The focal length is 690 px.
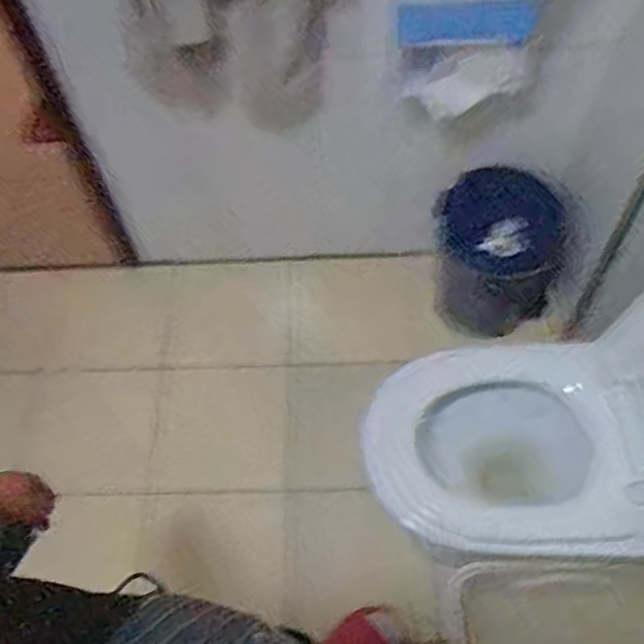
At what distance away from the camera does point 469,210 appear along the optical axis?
1.458 metres

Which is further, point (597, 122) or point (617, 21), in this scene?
point (597, 122)

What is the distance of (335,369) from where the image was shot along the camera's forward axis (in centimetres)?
159.3

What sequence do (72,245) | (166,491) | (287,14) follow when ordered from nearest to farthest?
(287,14), (166,491), (72,245)

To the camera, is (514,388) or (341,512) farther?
(341,512)

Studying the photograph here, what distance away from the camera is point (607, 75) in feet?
4.327

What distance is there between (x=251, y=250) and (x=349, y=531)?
0.677m

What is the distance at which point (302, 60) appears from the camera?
46.74 inches

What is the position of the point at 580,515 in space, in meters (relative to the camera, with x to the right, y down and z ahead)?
(0.393, 0.294, 1.049)

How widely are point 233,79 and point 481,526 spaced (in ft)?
2.794

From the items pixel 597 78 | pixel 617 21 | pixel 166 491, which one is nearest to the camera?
pixel 617 21

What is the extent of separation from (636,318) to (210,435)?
92.1 cm

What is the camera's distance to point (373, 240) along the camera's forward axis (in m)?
1.621

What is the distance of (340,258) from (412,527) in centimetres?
69.8

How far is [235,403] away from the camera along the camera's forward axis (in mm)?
1579

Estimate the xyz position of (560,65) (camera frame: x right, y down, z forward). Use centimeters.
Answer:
(42.8, -46.1, 124.2)

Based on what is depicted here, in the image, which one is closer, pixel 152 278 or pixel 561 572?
pixel 561 572

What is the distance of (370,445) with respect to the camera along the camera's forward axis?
1.185 m

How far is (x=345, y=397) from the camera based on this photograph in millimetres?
1530

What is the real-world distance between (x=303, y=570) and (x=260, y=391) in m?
0.401

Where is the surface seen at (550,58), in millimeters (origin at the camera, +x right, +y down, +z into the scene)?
(404, -466, 1221)

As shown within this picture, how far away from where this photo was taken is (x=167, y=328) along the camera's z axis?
167.7 centimetres

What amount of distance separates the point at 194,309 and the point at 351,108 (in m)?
0.657
